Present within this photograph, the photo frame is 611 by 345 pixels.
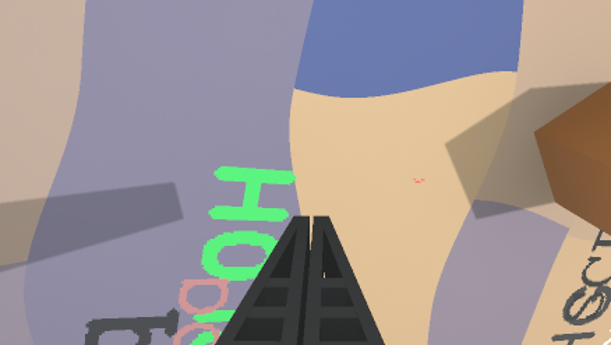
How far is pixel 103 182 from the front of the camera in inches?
4.02

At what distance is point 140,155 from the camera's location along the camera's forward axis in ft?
0.33

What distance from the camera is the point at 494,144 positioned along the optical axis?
12.7 centimetres

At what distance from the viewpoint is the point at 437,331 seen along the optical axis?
15.0 centimetres

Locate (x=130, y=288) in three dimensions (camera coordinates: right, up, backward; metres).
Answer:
(-0.042, -0.028, -0.114)

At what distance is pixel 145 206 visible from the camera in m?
0.11

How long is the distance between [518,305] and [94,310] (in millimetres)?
131

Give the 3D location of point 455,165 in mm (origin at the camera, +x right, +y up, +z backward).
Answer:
(42, 2, -126)

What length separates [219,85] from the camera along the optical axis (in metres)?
0.10

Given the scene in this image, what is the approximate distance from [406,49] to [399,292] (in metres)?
0.07

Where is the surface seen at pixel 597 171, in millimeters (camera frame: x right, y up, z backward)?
(74, 0, -111)

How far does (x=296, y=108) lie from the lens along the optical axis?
0.350 feet

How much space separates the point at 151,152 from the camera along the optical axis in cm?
10.2

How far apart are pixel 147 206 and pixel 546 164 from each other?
0.11 metres

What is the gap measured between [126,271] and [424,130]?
0.267 feet

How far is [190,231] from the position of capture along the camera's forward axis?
11.2 centimetres
